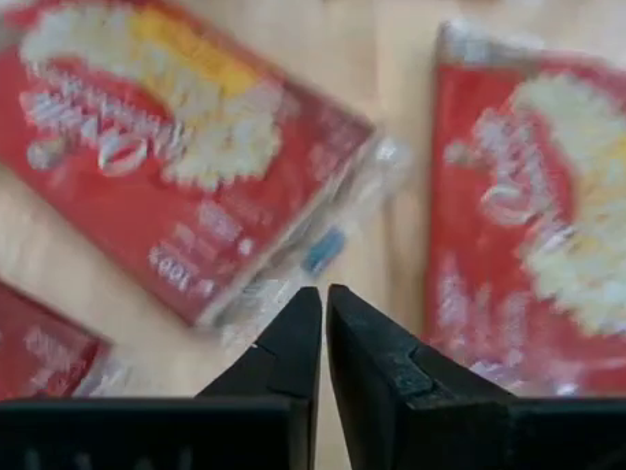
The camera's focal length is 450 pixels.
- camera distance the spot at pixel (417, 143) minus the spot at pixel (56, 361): 72 millimetres
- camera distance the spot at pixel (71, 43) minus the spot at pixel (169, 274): 37 millimetres
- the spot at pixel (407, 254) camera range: 159 millimetres
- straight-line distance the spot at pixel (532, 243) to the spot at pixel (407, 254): 41 millimetres
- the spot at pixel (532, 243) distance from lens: 155 millimetres
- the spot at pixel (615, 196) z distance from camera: 172 millimetres
